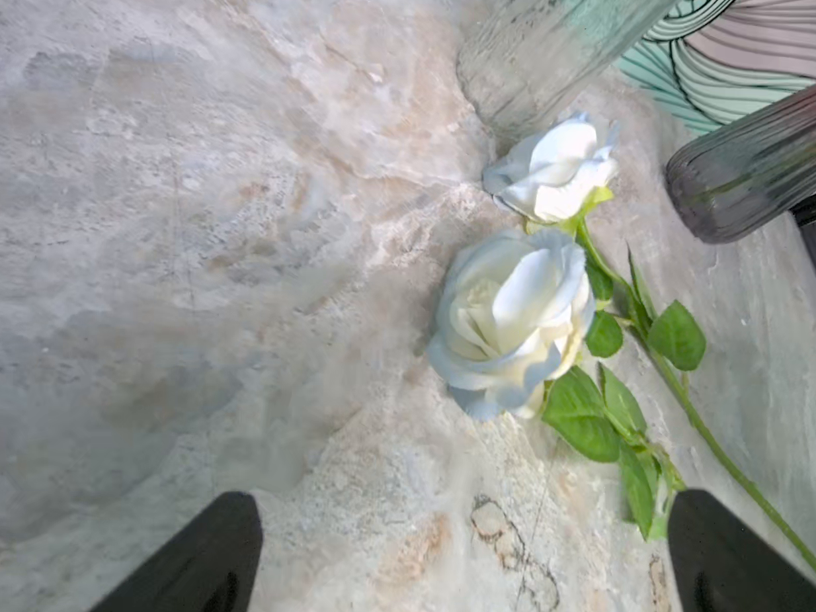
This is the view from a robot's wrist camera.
**Which horizontal direction in the image must a gripper holding the purple vase at [751, 168] go to deliver it to the white rose at [518, 300], right or left?**
left

**Seen from the camera, is the motion right or left when the hand shifts sideways from where the purple vase at [751, 168] is to where the white rose at [518, 300] is?**
left

**If the white rose at [518, 300] and the purple vase at [751, 168] were towed in a line straight toward the camera, would the white rose at [518, 300] be in front?**
yes

